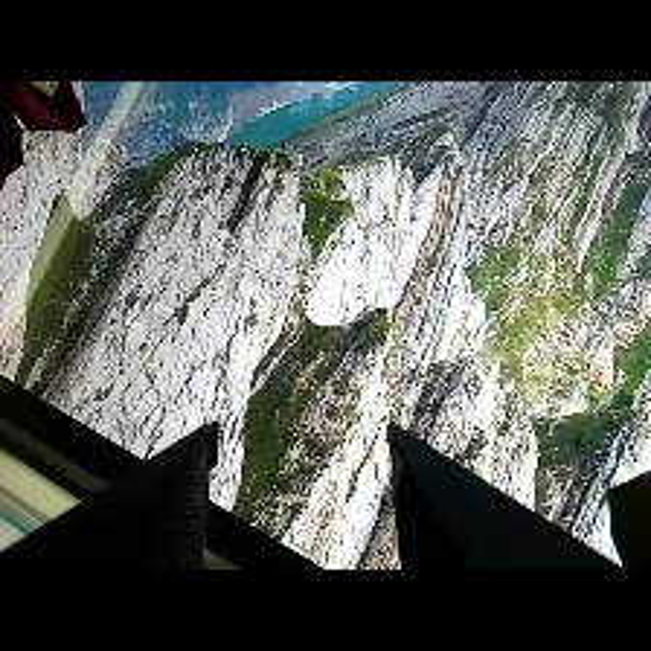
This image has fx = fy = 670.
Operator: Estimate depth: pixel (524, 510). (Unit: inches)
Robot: It's 4.6 inches away.
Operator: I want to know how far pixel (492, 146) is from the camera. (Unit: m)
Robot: 0.592 metres.
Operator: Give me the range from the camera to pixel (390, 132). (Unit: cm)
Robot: 62.8 centimetres, roughly.
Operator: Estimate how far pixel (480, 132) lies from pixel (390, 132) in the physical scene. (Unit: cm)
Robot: I'd say 8.2 centimetres.
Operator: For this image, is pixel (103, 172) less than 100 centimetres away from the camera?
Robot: Yep.
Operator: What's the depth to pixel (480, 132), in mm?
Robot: It's roughly 599 millimetres from the lens.
